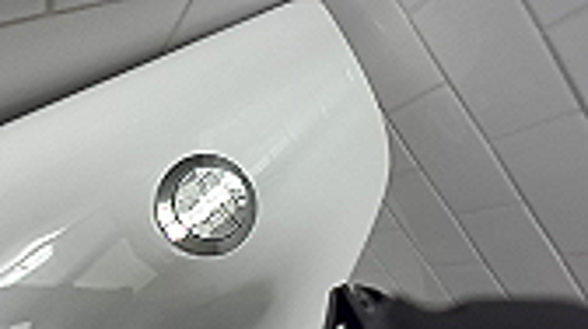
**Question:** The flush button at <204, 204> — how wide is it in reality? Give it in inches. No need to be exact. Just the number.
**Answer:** 2

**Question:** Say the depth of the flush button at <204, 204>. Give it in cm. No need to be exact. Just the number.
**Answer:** 18

